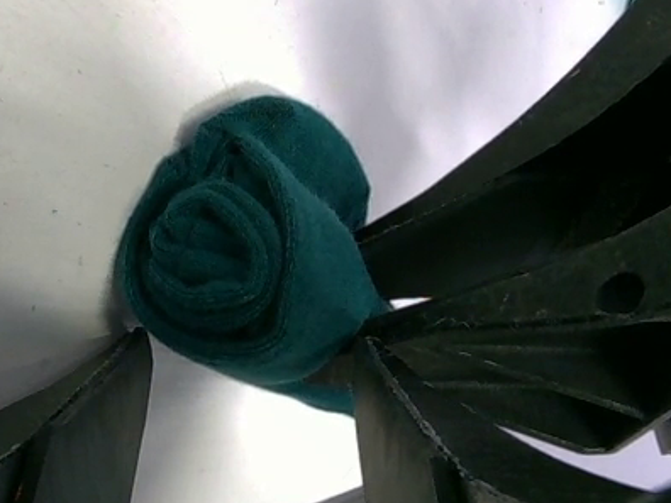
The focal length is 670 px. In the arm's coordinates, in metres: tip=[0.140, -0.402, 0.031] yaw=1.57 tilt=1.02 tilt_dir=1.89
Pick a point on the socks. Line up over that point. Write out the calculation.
Socks: at (249, 256)
Going straight down, the gripper lands at: (245, 347)
Error right in the image ≈ -0.007 m
Error up in the image ≈ 0.031 m
Image right, in the arm's axes = (cos(yaw), sin(yaw)) = (cos(1.57), sin(1.57)) = (0.001, 1.000)
Image up, in the arm's axes = (-sin(yaw), cos(yaw)) = (-1.000, 0.001)
Move = error right × image right + error up × image up = -0.007 × (0.001, 1.000) + 0.031 × (-1.000, 0.001) = (-0.031, -0.007) m
Goal = tip + move = (0.140, -0.402) + (-0.031, -0.007) = (0.109, -0.409) m
Distance to move = √((-0.031)² + (-0.007)²) = 0.032 m
Lined up to begin with (within 0.02 m)? 0.032 ≥ 0.02, so no
